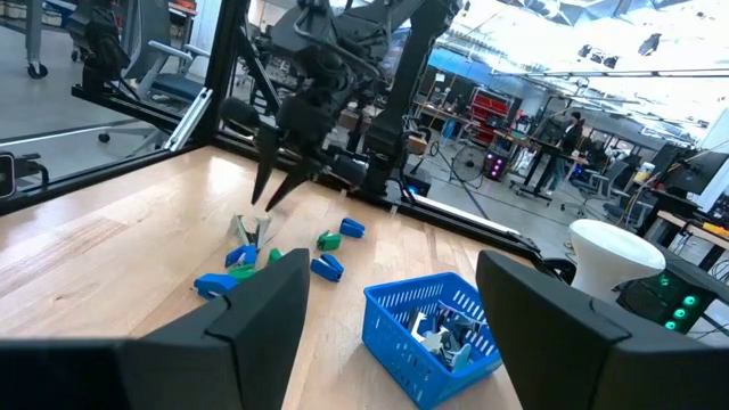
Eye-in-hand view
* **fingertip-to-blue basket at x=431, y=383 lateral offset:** 0.044m to the right
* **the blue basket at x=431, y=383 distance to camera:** 0.296m
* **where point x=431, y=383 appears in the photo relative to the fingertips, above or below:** below
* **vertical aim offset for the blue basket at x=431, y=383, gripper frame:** 0.182m down
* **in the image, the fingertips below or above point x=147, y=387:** above
